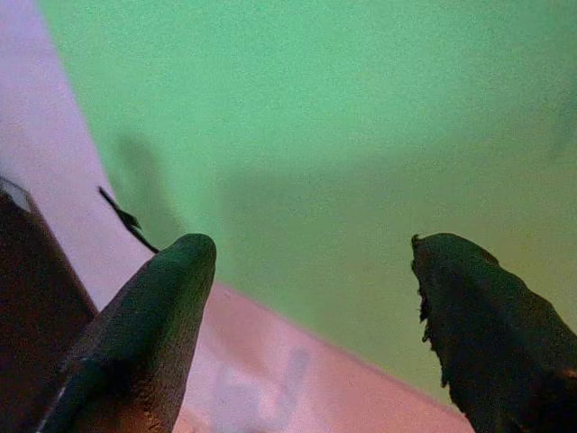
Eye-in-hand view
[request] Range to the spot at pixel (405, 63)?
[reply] 111 millimeters.
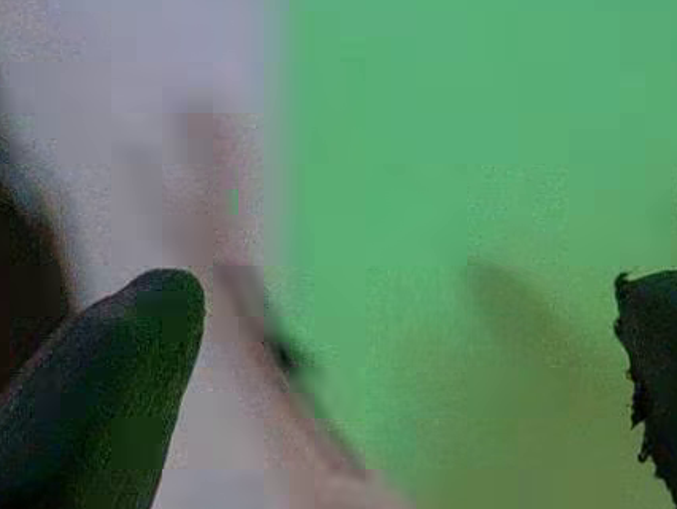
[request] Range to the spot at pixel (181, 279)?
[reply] 100 millimeters.
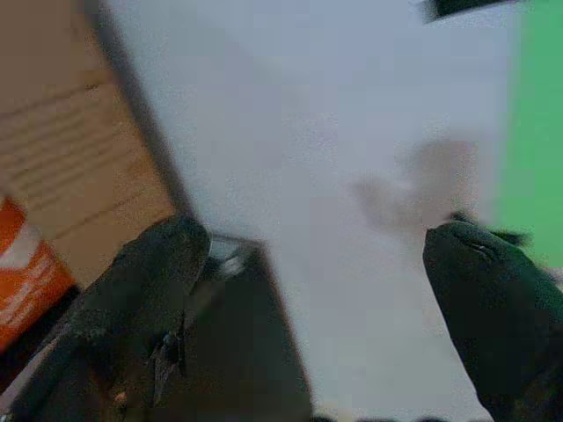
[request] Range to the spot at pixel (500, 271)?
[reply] 72 millimeters.
